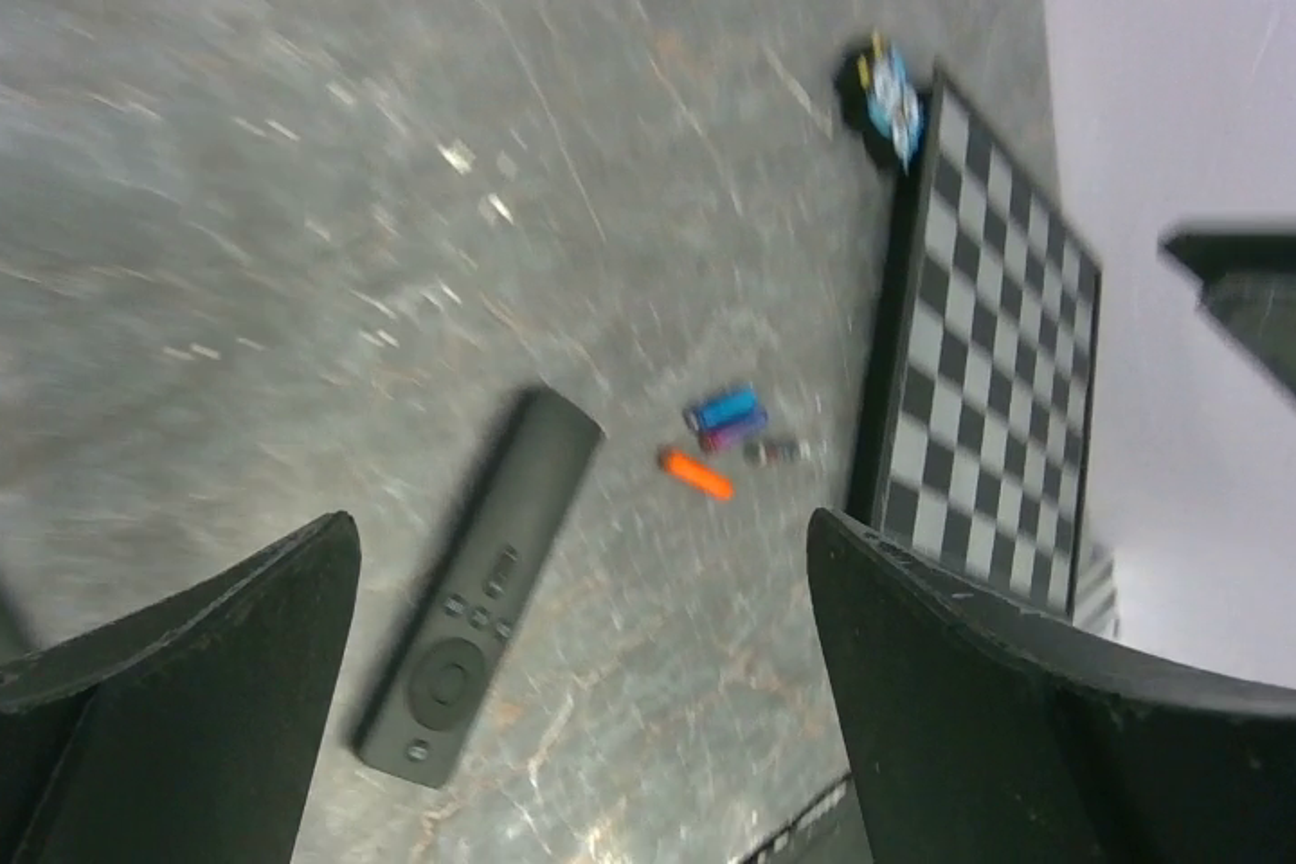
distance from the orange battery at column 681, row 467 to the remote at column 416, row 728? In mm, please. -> roughly 160 millimetres
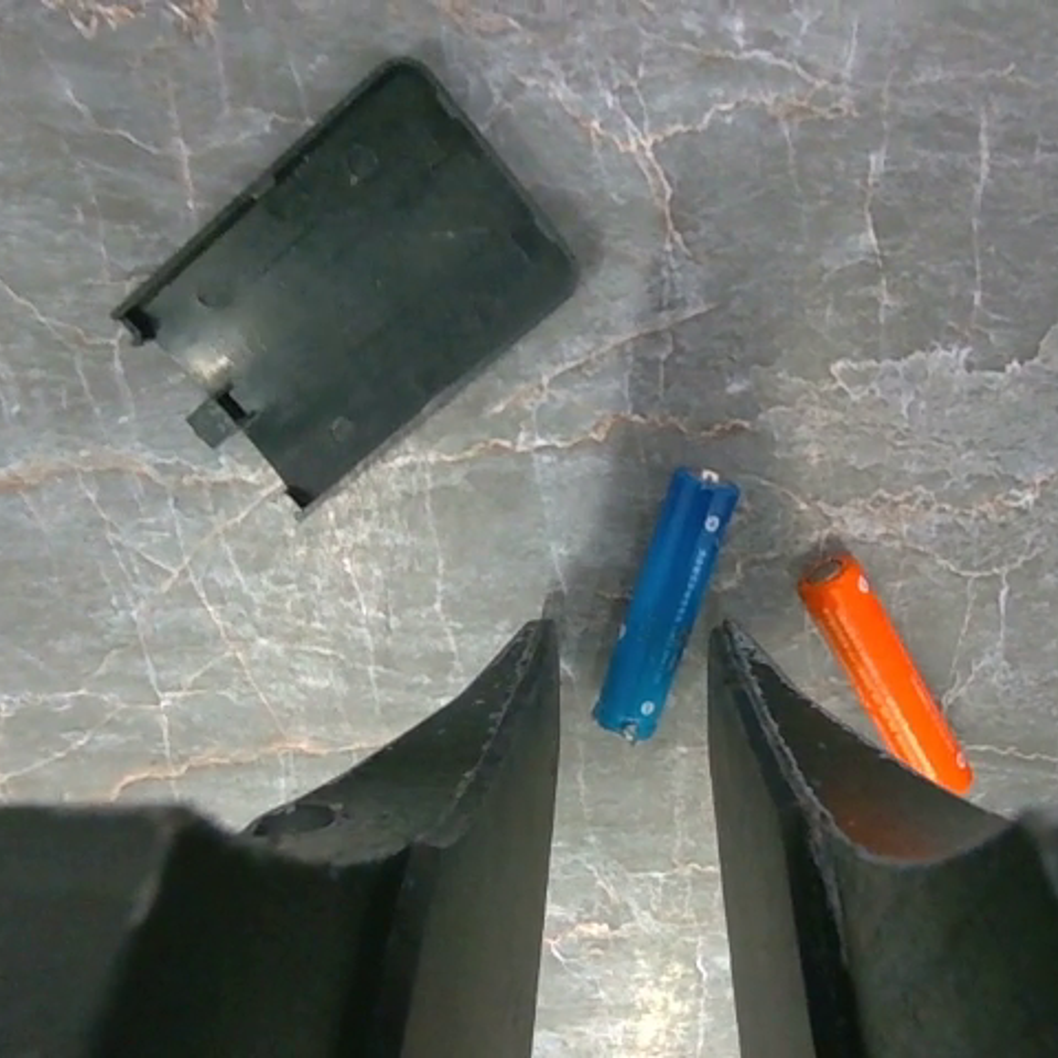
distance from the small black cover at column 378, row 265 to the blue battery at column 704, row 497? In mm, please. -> roughly 57 millimetres
